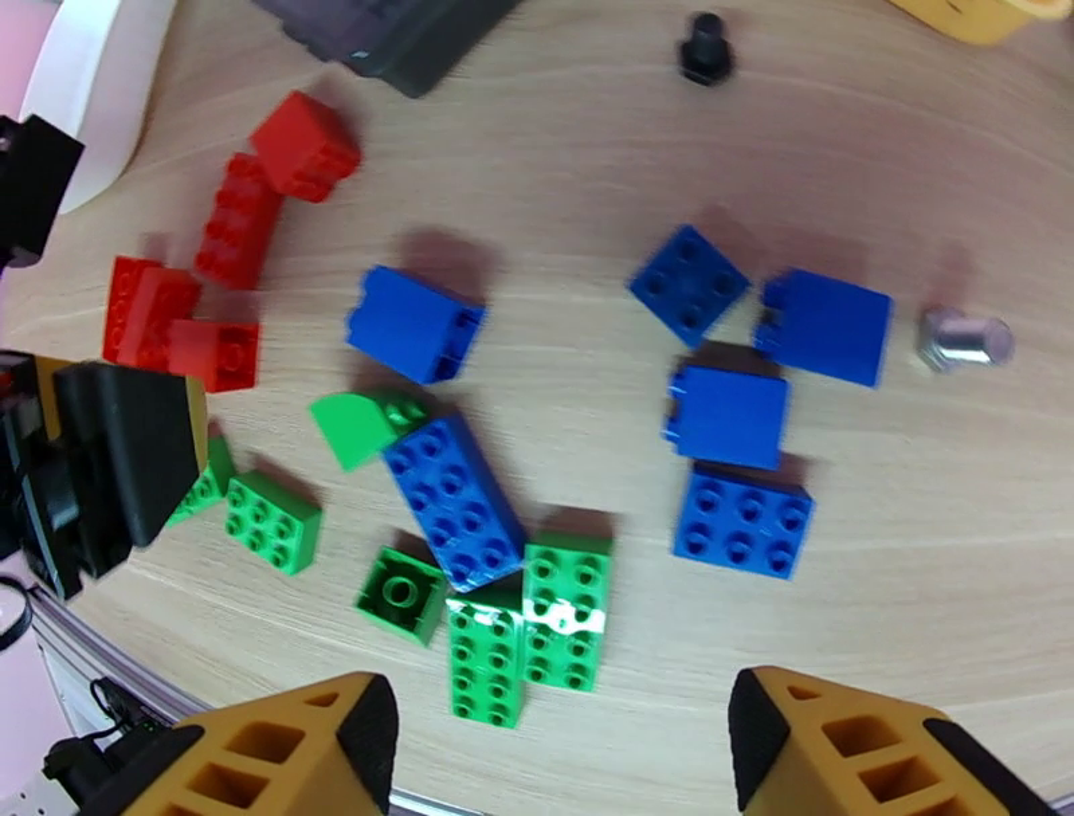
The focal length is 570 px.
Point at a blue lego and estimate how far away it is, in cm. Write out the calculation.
Location: (408, 324)
Endpoints: (393, 369), (429, 286)
Apparent size = sqrt((429 - 393)^2 + (369 - 286)^2) = 90 px
True size: about 3.2 cm
Depth = focal length * true size / apparent size = 570 * 3.2 / 90 = 20.3 cm
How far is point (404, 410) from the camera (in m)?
0.212
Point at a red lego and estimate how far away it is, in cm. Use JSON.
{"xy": [308, 150], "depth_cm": 19.5}
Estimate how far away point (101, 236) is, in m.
0.274
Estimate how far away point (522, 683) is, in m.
0.223
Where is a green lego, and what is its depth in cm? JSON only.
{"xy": [277, 525], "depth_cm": 23.6}
